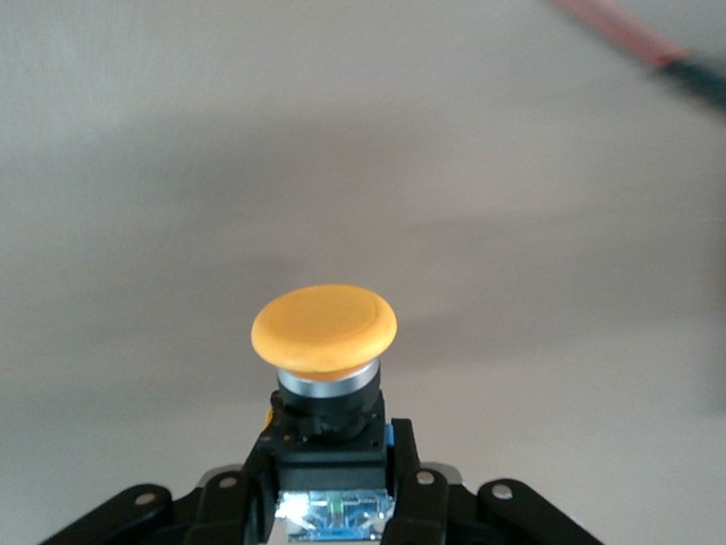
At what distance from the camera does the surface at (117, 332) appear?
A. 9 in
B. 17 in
A. 9 in
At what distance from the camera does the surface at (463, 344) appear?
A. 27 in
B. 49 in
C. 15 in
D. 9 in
D. 9 in
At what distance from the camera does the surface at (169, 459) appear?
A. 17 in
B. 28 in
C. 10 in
C. 10 in
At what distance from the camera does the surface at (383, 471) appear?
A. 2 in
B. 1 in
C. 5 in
C. 5 in
